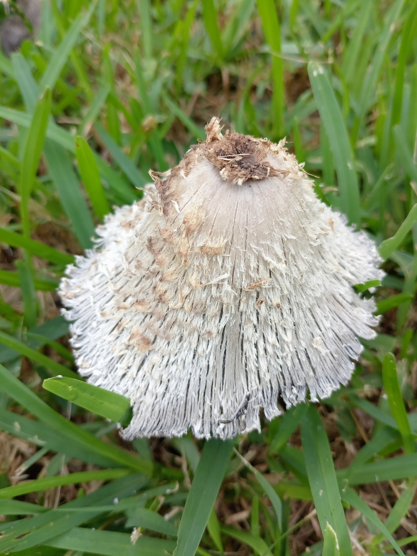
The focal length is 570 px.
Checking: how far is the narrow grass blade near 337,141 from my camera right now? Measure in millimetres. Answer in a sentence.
Measured from the camera, the narrow grass blade near 337,141 is 164 millimetres away.
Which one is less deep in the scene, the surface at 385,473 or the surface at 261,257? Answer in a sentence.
In the comparison between the surface at 385,473 and the surface at 261,257, the closer to the camera is the surface at 261,257.
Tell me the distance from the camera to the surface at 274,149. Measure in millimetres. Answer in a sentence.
In this image, the depth of the surface at 274,149 is roughly 119 millimetres.
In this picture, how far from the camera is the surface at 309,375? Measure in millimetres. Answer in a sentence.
The camera is separated from the surface at 309,375 by 125 millimetres.
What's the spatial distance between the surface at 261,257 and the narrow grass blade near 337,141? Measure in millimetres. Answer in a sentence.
Taking depth into account, the surface at 261,257 and the narrow grass blade near 337,141 are 65 millimetres apart.
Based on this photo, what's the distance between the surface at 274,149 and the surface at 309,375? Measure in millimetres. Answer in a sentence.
The estimated distance from the surface at 309,375 to the surface at 274,149 is 50 millimetres.
